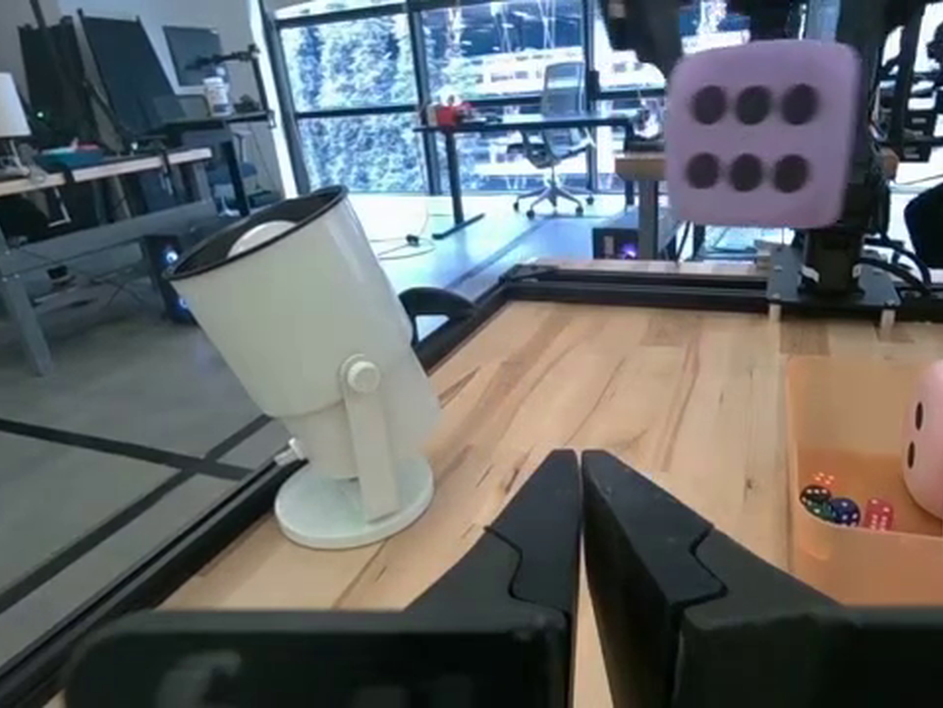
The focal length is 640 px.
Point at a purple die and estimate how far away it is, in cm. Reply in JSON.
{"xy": [765, 111], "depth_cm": 27.7}
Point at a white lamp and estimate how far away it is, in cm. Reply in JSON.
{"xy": [283, 286], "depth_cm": 32.1}
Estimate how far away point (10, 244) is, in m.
2.848
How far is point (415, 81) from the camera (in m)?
4.733
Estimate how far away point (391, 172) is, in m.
5.114
